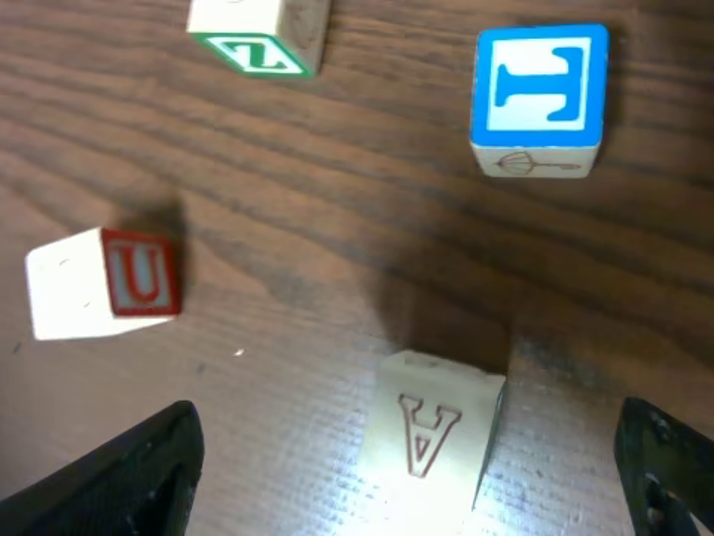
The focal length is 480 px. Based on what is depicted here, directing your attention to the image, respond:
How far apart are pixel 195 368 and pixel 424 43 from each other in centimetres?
13.4

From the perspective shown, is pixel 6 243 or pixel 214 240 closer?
pixel 214 240

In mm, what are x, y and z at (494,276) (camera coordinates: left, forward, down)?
(-41, 141, 2)

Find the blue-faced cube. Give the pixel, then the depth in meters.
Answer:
(539,90), 0.109 meters

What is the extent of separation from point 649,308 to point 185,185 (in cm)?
15.9

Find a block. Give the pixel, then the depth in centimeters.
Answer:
(433, 425), 11.4 centimeters

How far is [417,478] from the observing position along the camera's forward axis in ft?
0.38

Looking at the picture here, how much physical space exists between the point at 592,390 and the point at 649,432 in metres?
0.05

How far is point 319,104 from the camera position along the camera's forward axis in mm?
165

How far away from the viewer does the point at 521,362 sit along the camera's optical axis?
0.14 metres

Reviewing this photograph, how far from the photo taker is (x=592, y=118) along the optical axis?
0.10m

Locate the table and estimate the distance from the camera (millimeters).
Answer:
(302,179), 165 millimeters

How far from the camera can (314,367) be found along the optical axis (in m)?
0.16

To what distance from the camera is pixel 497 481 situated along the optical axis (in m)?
0.14

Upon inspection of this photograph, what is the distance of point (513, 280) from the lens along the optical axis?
13.8cm

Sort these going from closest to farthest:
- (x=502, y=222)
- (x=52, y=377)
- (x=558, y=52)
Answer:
(x=558, y=52), (x=502, y=222), (x=52, y=377)

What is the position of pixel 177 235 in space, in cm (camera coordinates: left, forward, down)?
(6.5, 18.2, -1.2)

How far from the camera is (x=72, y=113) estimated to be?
0.672 feet

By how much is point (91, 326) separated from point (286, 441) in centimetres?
7.0

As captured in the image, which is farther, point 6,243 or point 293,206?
point 6,243
